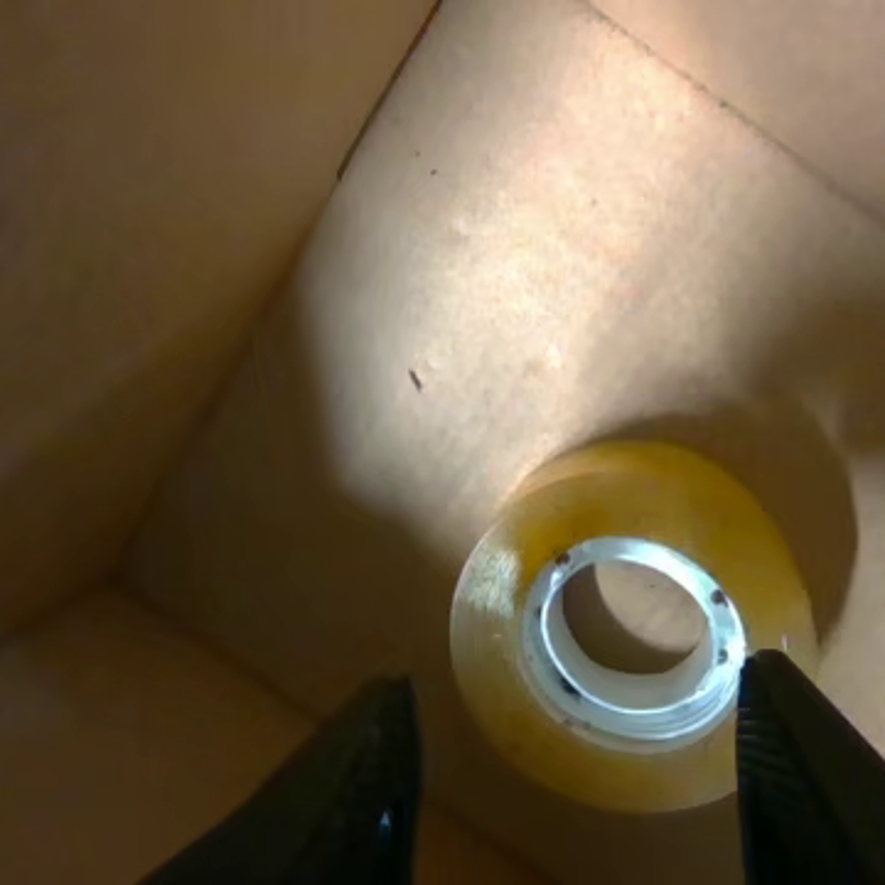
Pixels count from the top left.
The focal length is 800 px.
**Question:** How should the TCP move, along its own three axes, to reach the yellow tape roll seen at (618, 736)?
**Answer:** 9 millimetres to the right; 21 millimetres down; 20 millimetres forward

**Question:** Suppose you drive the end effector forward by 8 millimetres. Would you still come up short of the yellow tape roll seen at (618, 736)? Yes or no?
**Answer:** yes

